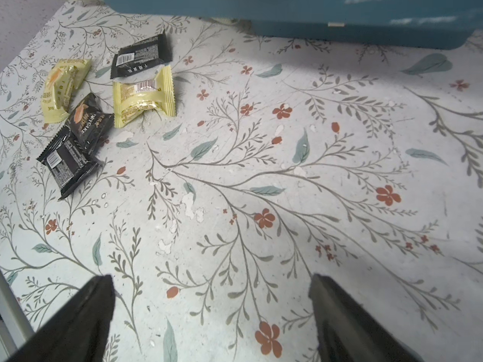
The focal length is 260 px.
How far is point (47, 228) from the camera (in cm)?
28.6
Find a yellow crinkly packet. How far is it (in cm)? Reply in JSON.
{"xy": [149, 94], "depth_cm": 28.3}
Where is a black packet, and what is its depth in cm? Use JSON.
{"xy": [149, 53], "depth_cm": 34.4}
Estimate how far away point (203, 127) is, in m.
0.271
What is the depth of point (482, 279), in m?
0.147
